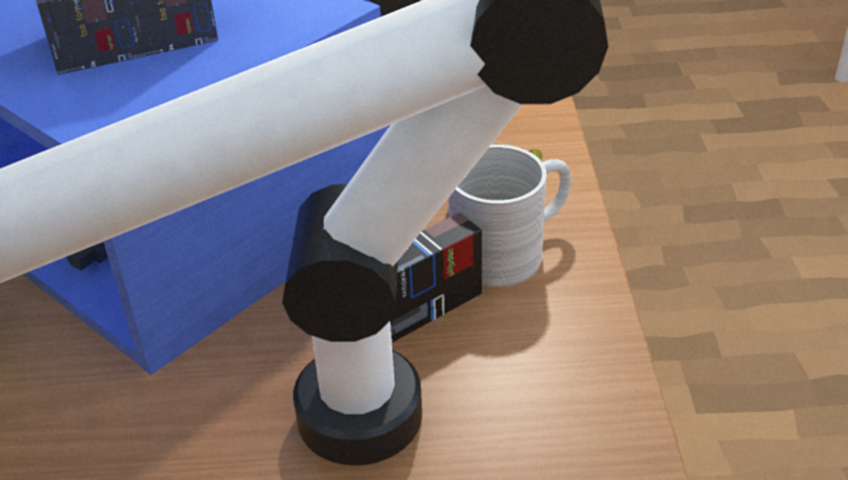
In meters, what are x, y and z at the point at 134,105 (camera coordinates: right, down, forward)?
(-0.197, -0.091, 0.726)

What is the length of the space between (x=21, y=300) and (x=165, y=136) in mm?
420

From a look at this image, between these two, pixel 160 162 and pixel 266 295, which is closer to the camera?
pixel 160 162

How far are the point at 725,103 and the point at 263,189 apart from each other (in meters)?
1.66

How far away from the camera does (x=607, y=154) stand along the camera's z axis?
213.8cm

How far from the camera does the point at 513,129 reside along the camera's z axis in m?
1.04

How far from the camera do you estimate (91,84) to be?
0.75m

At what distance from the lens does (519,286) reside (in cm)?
86.3

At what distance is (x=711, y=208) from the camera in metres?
2.00

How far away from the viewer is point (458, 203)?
82.9 cm

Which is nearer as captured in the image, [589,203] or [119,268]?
[119,268]

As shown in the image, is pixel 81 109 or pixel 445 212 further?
pixel 445 212

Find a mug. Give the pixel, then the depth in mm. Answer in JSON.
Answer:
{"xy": [513, 218], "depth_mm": 821}

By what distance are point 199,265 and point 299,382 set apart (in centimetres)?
12.3

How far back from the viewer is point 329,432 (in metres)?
0.71

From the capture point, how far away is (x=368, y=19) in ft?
2.69

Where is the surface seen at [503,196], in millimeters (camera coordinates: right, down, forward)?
(67, -37, 897)

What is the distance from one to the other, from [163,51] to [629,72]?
173.8cm
